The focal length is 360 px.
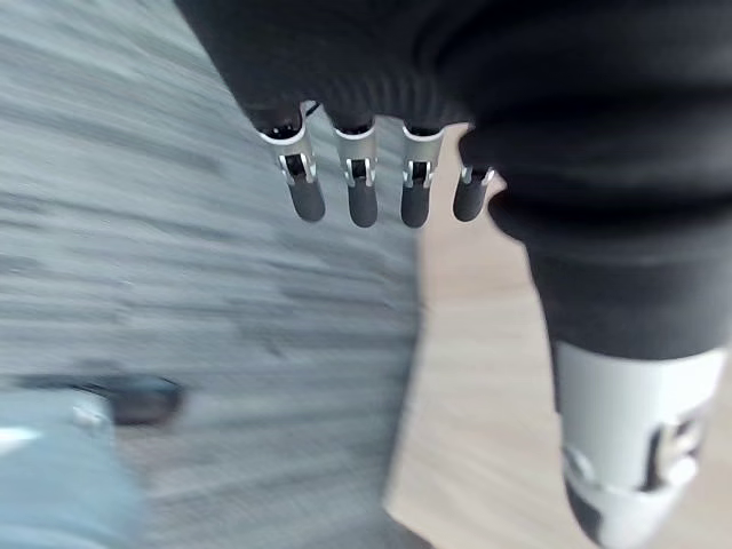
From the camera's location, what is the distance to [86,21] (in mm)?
496

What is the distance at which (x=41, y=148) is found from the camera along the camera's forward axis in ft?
1.48

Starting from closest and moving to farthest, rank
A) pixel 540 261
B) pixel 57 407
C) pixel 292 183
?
pixel 540 261 → pixel 292 183 → pixel 57 407

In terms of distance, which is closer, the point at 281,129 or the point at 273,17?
the point at 273,17

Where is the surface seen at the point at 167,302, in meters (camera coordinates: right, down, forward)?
(-0.285, 0.009, 0.498)

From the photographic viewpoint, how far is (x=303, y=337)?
0.59 meters

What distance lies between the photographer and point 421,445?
2.246ft

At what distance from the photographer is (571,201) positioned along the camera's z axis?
5.8 cm

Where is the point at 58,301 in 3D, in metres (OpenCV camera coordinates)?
(-0.386, 0.007, 0.440)

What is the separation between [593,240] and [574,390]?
0.04 meters

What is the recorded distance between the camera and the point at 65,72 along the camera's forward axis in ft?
1.56

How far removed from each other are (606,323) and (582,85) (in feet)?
0.13

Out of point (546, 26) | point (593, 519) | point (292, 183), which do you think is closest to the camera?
point (546, 26)

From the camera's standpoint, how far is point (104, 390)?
44.9 centimetres

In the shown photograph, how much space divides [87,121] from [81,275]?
0.21m

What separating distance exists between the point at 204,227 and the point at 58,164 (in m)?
0.18

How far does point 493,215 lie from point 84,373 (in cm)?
53.9

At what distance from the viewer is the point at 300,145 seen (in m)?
0.13

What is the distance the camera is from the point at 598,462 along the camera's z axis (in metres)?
0.08

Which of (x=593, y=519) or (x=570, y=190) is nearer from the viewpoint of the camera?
(x=570, y=190)

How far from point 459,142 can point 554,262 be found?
32 millimetres

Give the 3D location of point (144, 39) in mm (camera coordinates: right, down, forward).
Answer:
(-341, -382, 533)

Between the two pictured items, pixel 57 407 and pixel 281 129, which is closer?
pixel 281 129
